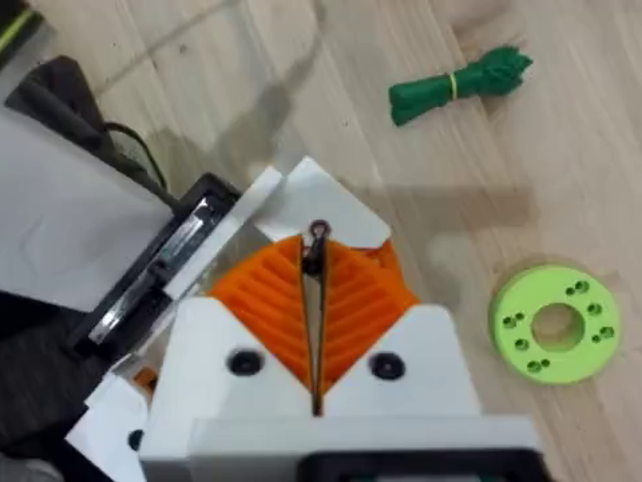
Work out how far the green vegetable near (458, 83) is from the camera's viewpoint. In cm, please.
Around 36.0 centimeters.
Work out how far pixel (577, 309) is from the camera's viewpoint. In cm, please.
Around 37.1 centimeters.
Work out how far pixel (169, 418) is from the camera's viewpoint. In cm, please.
Around 10.3 centimeters.
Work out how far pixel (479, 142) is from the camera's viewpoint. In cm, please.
Around 38.2 centimeters.
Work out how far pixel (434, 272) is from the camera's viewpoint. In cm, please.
Around 39.6 centimeters.
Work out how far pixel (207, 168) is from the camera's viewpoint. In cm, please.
Around 40.0 centimeters.
